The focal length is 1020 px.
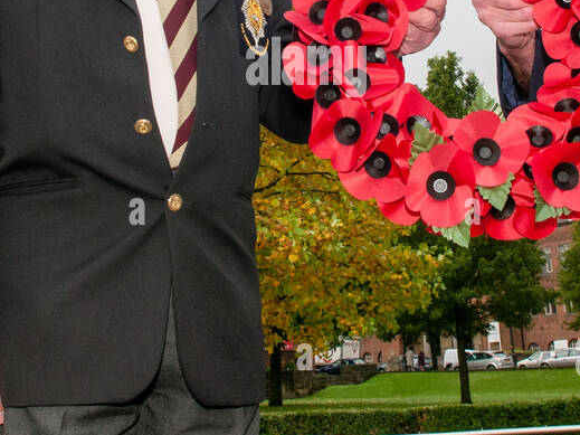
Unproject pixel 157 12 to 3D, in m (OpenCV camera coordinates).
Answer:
(-0.39, -0.60, 2.95)

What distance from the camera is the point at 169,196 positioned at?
2755 mm

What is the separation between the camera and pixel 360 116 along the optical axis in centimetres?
305

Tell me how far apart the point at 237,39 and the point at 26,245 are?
888mm

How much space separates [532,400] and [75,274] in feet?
66.9

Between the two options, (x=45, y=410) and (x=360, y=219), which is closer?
(x=45, y=410)

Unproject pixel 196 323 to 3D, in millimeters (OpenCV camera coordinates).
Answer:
(-243, 273, 2693)

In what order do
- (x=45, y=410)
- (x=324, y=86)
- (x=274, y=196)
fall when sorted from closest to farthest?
(x=45, y=410)
(x=324, y=86)
(x=274, y=196)

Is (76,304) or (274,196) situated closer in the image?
(76,304)

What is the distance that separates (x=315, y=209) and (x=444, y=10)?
16.2 metres

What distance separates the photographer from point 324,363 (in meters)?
75.1

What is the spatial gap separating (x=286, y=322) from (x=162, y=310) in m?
20.4

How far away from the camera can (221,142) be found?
2887 mm

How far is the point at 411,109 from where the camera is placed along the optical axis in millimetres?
3102

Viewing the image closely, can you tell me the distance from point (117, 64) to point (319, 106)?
630mm

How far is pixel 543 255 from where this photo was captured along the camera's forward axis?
3886 centimetres

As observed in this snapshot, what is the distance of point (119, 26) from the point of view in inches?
112

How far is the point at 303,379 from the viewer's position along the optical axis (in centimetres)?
5210

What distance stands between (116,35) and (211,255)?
0.67 meters

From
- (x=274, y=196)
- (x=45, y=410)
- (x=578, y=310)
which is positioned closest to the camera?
(x=45, y=410)

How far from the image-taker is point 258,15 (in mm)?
3213

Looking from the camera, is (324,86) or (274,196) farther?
(274,196)

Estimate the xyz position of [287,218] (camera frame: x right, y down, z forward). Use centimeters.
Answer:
(-4, 1, 1859)
